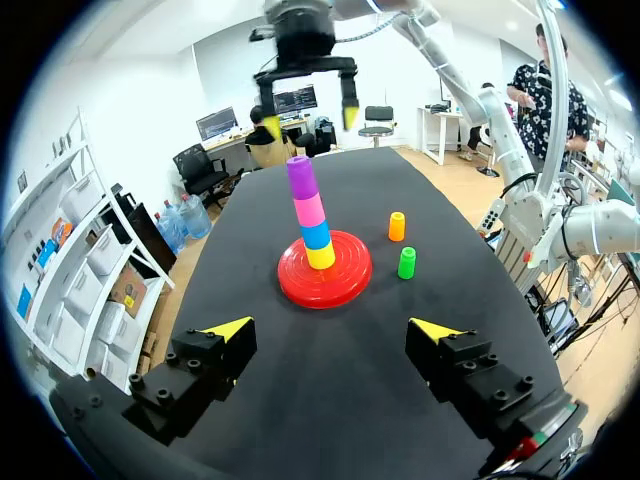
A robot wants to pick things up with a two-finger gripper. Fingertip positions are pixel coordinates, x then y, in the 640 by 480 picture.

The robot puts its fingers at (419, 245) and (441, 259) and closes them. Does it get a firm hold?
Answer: No

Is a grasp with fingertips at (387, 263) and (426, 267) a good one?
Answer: Yes

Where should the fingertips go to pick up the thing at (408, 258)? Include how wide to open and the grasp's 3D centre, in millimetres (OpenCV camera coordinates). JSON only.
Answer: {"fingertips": [[393, 263], [420, 268]], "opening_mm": 46, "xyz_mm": [129, 36, 336]}

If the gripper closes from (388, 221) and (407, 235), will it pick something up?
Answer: Yes

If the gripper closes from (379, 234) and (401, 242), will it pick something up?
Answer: No

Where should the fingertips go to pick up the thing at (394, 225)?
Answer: [[385, 229], [407, 227]]

